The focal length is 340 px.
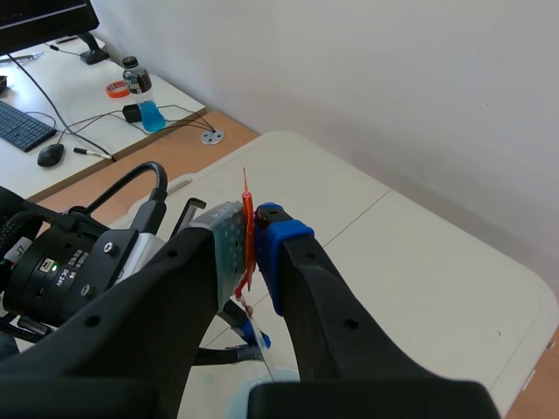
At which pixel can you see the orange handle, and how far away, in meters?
(246,219), 0.125 meters

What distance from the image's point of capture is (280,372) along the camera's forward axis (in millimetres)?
385

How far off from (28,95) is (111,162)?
0.604m

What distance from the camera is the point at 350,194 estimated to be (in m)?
0.568

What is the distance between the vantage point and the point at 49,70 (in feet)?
4.659

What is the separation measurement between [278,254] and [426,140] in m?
0.608

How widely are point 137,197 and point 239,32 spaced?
19.65 inches

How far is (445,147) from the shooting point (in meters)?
0.610

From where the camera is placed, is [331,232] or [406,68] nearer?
[331,232]

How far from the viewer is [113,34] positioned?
4.817 feet

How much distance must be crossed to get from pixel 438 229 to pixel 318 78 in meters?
0.423

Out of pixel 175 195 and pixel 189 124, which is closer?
pixel 175 195

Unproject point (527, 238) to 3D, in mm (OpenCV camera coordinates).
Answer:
(425, 54, 590)

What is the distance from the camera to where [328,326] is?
6.4 centimetres

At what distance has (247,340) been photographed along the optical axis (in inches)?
9.63

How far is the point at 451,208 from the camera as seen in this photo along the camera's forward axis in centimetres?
67.8

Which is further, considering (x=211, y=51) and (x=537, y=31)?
(x=211, y=51)

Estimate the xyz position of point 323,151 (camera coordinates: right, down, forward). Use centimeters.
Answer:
(7.3, -10.5, 64.2)
